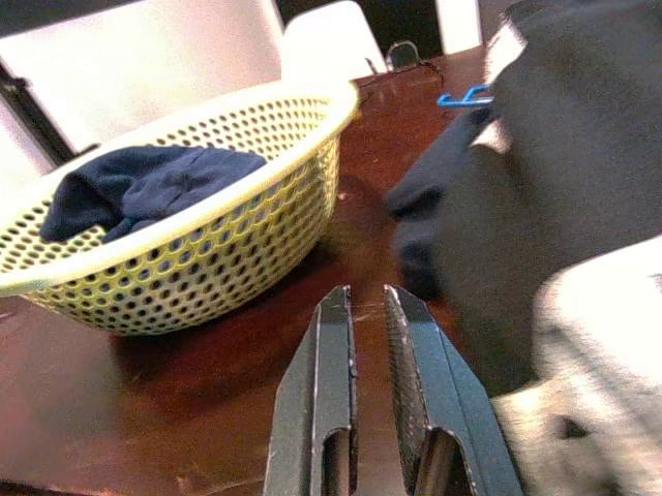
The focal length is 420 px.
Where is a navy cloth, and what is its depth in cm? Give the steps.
Pixel: (129, 188)
Edge pixels: (44, 224), (223, 149)
Apparent size = √((223 − 44)² + (224 − 149)²) = 194 px
Physical size ≈ 13.4 cm
Depth = focal length × physical size ÷ apparent size = 420 × 13.4 ÷ 194 = 29.0 cm
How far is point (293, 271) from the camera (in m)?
0.272
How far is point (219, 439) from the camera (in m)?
0.186
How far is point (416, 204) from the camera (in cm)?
23.2
